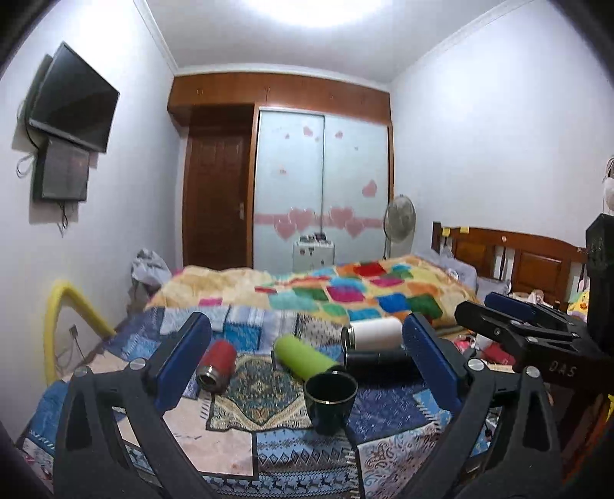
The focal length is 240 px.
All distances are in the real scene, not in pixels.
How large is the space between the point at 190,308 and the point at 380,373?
0.666 meters

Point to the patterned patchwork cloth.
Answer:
(246,453)

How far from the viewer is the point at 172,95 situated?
1889 millimetres

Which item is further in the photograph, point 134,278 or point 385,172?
point 385,172

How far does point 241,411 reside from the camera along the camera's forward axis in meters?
0.307

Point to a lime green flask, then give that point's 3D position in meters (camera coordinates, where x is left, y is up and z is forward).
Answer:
(303, 356), at (0.008, -0.208, 0.416)

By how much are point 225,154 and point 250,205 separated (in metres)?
1.001

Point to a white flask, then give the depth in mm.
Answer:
(374,333), 487 mm

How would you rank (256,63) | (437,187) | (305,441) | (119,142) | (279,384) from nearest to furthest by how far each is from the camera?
(305,441)
(279,384)
(119,142)
(437,187)
(256,63)

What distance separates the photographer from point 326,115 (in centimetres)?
228.1

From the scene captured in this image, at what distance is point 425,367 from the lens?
3.19 inches

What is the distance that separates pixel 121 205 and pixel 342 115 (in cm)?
233.2

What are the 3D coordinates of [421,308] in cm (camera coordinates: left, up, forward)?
(-50.3, -26.9, 93.7)

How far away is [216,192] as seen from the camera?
274.6cm

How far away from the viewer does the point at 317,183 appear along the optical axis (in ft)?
7.799

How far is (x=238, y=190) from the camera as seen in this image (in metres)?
2.791

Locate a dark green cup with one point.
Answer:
(331, 399)

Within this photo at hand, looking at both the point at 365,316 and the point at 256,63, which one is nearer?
the point at 365,316

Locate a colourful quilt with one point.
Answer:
(345,296)

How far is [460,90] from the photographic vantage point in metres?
1.251

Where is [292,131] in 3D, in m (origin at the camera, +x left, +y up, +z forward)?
(0.163, 1.218, 2.264)

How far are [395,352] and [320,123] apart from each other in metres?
2.443

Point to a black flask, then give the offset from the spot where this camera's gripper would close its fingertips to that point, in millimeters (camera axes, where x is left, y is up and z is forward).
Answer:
[378,363], offset (-132, -182, 260)
